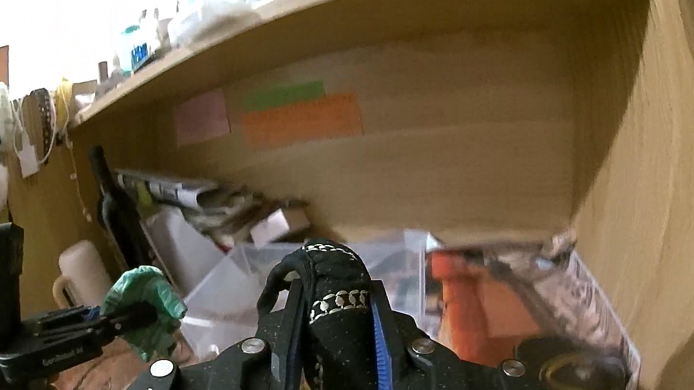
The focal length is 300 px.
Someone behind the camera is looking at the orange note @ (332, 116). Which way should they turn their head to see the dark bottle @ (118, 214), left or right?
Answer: left
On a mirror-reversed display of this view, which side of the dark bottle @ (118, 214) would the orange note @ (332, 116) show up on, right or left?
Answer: left
